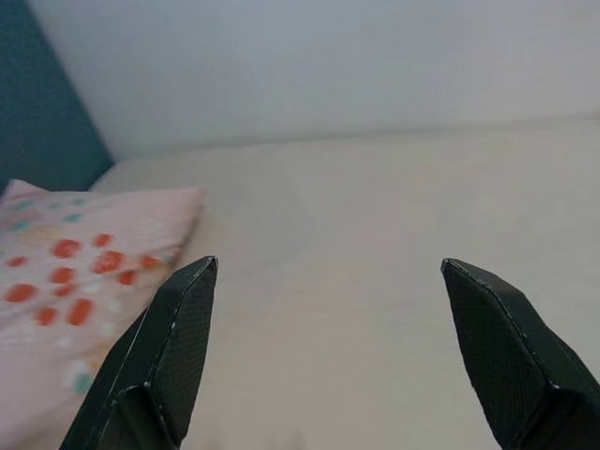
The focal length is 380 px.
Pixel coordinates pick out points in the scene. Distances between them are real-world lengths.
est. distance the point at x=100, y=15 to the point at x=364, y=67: 0.581 meters.
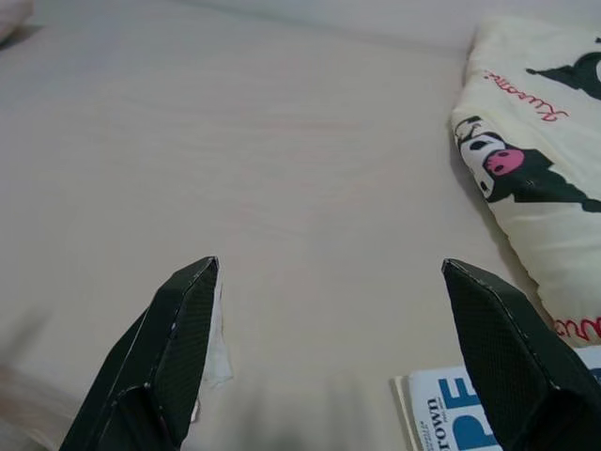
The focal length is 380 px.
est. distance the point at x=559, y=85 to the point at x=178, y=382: 0.796 meters.
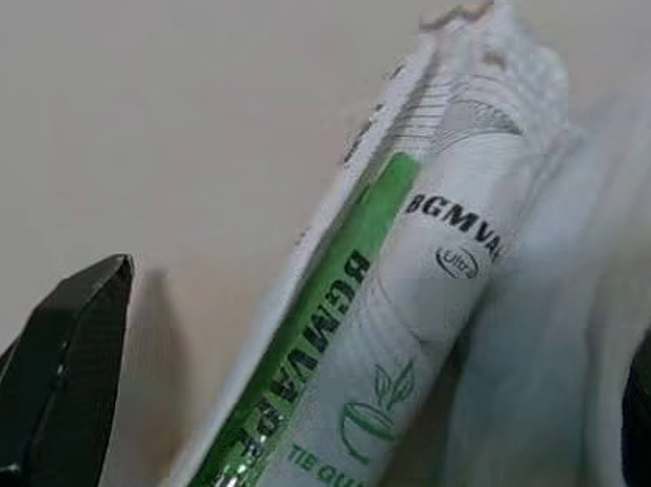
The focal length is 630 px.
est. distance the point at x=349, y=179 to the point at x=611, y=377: 0.044 meters.
